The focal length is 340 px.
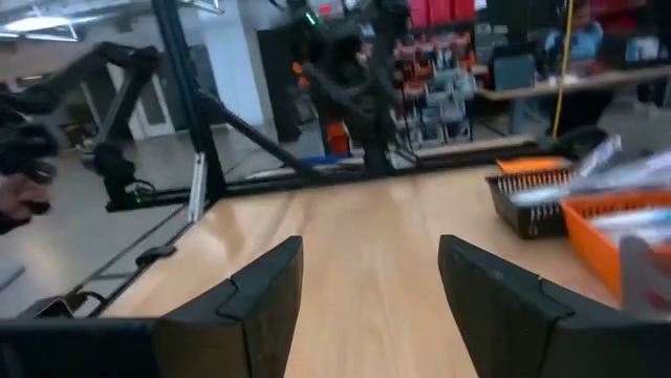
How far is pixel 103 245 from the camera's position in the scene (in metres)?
2.617

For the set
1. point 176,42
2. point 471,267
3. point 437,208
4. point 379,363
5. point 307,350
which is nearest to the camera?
point 471,267

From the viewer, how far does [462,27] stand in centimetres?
200.9

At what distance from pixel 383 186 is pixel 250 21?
4.389m

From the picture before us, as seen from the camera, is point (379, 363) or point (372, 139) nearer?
point (379, 363)

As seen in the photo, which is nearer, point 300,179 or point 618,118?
point 300,179

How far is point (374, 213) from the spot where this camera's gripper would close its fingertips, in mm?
456

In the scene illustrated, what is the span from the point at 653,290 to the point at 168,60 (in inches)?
30.13

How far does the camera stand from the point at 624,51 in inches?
84.86

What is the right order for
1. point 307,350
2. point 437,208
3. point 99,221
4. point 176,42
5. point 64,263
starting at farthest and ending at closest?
point 99,221, point 64,263, point 176,42, point 437,208, point 307,350

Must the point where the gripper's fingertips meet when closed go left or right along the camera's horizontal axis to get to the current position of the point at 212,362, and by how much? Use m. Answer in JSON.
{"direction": "left", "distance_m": 0.028}

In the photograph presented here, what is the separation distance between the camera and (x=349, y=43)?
1.524ft

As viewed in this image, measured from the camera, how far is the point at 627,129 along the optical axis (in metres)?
3.205

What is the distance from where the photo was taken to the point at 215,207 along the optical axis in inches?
28.06

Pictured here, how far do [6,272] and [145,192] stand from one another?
8.444 feet

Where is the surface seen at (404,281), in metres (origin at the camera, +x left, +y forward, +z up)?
(-0.076, 0.382, -0.103)

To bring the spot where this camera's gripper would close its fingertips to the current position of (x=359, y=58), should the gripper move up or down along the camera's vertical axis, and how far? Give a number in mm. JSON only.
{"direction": "up", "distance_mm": 208}

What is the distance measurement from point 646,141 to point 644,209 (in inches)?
134.34

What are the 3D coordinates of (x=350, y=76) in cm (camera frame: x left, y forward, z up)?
(-2.0, 48.0, 16.1)

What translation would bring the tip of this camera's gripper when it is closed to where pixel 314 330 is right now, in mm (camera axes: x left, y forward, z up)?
(33, 225, -120)

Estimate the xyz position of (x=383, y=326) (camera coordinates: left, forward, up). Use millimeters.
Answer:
(-45, 325, -131)

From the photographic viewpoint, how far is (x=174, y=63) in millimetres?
656

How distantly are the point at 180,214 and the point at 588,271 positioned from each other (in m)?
0.687

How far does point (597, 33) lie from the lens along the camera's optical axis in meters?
2.271

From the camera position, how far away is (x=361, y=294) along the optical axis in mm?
374

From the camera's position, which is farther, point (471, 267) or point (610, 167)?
point (610, 167)

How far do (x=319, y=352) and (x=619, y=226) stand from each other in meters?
0.326
